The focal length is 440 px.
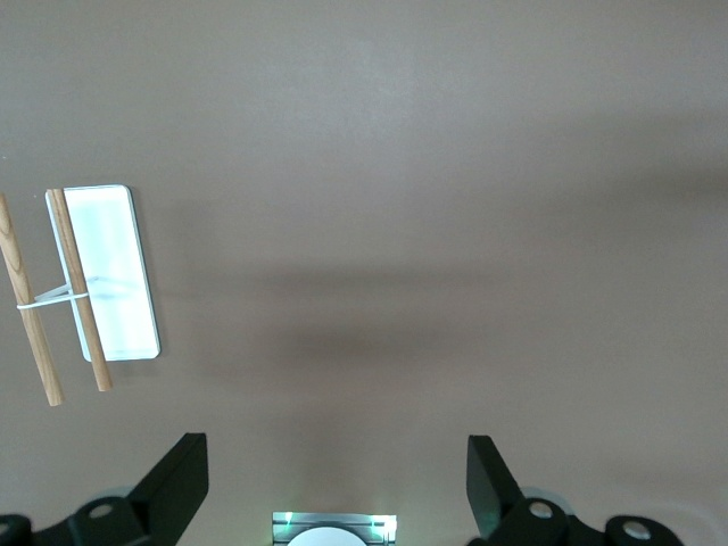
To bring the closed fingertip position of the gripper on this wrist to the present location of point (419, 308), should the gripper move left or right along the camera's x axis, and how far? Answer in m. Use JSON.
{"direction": "right", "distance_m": 0.081}

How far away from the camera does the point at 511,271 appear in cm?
59.0

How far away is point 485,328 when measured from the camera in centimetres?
61.1

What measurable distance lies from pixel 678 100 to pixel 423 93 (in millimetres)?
313

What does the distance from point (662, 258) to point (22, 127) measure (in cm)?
84.3

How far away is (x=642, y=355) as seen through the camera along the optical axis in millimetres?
621

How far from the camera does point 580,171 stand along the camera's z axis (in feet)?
1.83

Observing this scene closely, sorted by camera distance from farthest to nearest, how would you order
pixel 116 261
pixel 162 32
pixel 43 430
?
pixel 43 430
pixel 116 261
pixel 162 32

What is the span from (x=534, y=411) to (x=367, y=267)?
0.33m

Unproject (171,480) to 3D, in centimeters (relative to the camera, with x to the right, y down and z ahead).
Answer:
(-5.5, 5.7, 12.2)

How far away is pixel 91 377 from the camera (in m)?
0.63

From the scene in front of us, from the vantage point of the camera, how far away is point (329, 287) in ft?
1.96

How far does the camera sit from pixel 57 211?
18.42 inches

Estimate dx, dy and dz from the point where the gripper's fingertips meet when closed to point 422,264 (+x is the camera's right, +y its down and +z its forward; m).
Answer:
(0.084, -0.080, 0.424)

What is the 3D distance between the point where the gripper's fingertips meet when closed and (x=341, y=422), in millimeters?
509

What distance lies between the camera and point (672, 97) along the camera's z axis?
0.53 m

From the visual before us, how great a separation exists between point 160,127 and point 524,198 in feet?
1.54

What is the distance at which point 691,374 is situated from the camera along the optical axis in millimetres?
627

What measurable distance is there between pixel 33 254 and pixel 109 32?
0.996ft

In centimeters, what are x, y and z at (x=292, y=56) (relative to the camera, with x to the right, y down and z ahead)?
(-8.9, -26.5, 52.4)

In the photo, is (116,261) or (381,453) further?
(381,453)

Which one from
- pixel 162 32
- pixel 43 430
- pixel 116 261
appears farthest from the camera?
pixel 43 430

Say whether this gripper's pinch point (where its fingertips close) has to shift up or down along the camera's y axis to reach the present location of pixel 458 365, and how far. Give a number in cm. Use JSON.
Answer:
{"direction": "down", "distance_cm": 6.2}

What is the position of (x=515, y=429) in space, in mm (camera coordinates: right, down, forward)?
(220, 225, 651)

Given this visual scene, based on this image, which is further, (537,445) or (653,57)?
(537,445)

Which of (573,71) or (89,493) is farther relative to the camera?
(89,493)

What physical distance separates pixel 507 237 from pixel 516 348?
16.0 cm
